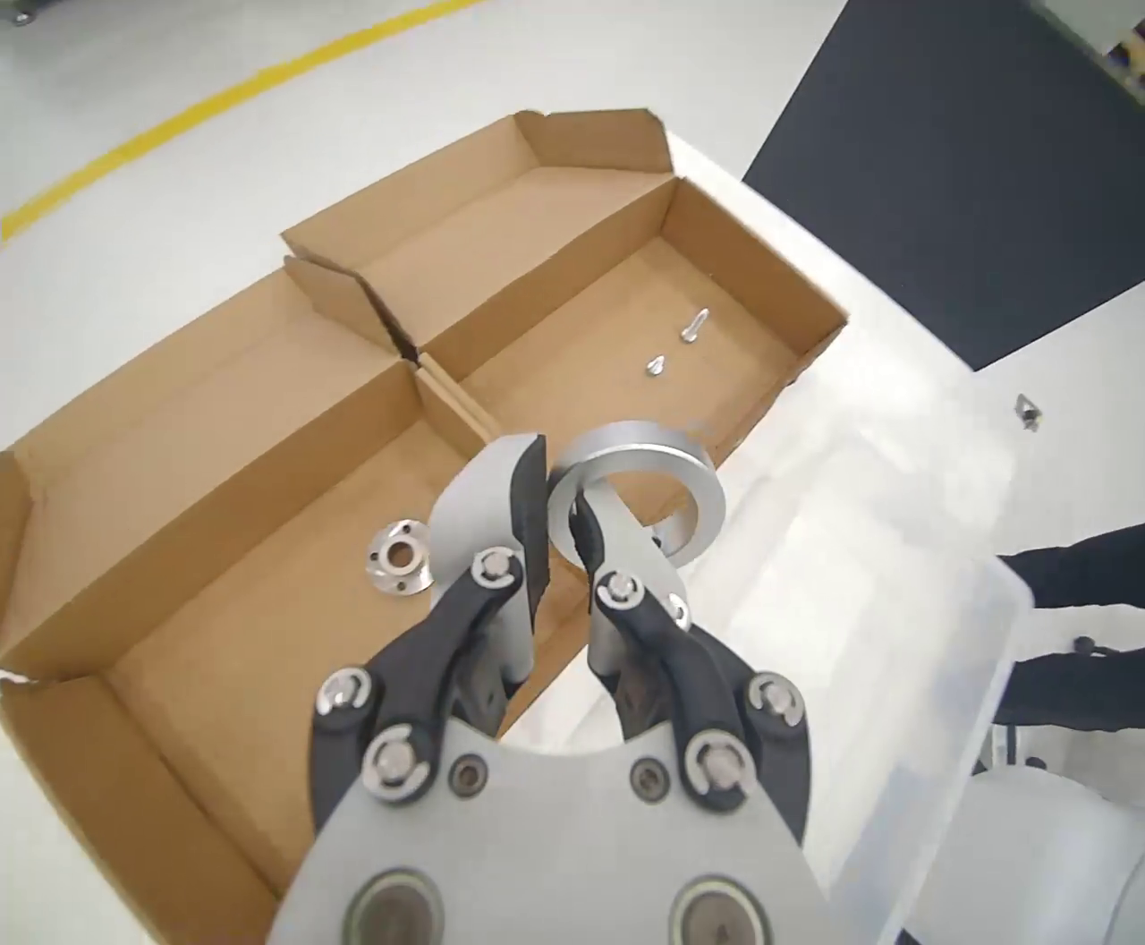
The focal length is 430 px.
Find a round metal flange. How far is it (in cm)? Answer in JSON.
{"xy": [399, 549], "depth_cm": 31.6}
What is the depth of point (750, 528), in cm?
37.8
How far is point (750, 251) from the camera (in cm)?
40.6
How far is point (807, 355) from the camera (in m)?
0.400
